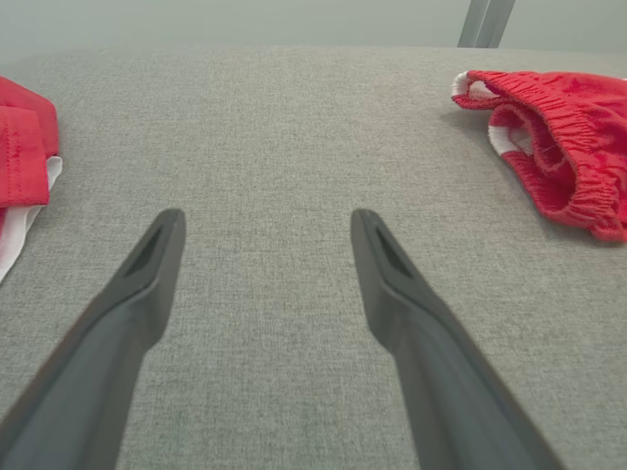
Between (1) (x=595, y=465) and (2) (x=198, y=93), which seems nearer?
(1) (x=595, y=465)

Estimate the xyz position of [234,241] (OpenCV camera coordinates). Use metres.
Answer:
(-0.039, 0.003, 0.208)

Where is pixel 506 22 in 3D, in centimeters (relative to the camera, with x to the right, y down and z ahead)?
(33.0, -36.5, 72.8)

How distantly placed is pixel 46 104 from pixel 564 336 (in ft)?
1.049

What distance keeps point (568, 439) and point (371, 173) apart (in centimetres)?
15.0

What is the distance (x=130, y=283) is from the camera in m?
0.077

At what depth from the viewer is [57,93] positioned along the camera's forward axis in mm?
307

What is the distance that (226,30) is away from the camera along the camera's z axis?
671mm

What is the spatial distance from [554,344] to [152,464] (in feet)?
0.546

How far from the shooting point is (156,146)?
0.256m

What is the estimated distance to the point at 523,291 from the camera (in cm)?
20.5

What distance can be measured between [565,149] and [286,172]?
0.140 metres

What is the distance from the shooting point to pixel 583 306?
0.668 ft

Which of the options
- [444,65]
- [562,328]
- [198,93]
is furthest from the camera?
[444,65]

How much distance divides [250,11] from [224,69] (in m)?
0.384

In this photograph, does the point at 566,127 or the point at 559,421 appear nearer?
the point at 559,421

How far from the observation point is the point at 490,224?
0.231 meters

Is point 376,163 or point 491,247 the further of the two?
point 376,163

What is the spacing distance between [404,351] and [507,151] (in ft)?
0.724

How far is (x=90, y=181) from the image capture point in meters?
0.229

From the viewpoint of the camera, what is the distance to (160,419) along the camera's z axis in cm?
15.4

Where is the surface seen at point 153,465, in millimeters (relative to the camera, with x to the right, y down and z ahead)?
(-56, 81, 145)

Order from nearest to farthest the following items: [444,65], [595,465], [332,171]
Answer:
1. [595,465]
2. [332,171]
3. [444,65]
